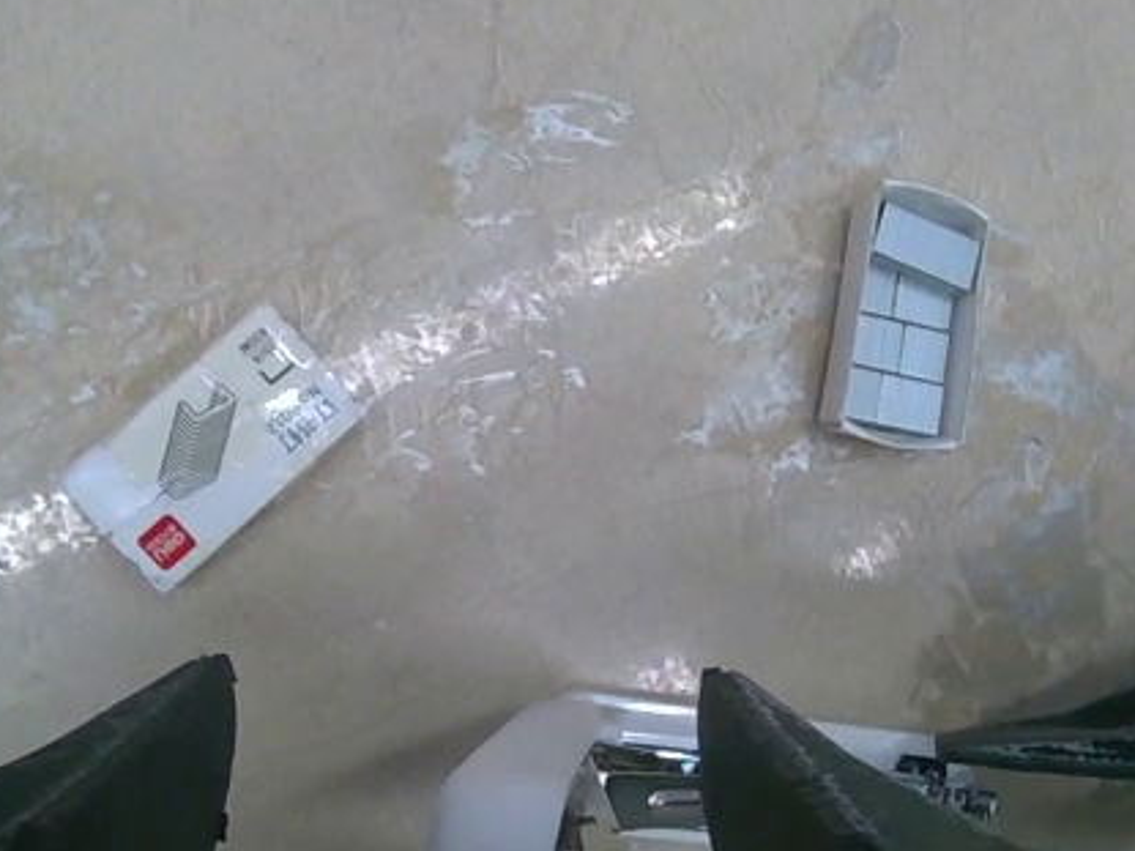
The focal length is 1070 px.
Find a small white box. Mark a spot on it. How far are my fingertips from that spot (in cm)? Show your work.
Where the fingertips would meet: pixel (464, 688), depth ≈ 14.8 cm
Small white box: pixel (168, 488), depth ≈ 20.5 cm
Ahead = object depth - fingertip depth = 20.5 - 14.8 = 5.7 cm
Right of the fingertips ≈ -6.0 cm
Down from the fingertips ≈ -2.9 cm
Total distance = √(ahead² + right² + down²) = √(5.7² + (-6.0)² + (-2.9)²) = 8.8 cm
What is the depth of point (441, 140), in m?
0.234
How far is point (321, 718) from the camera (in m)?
0.227
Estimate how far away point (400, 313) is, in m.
0.232
